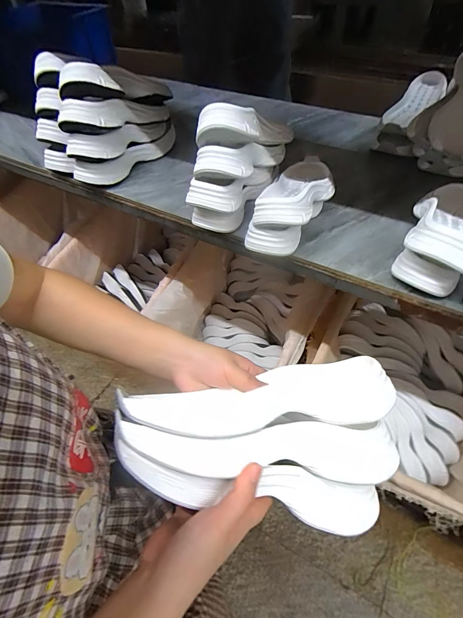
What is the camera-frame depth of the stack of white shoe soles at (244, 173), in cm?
58.8
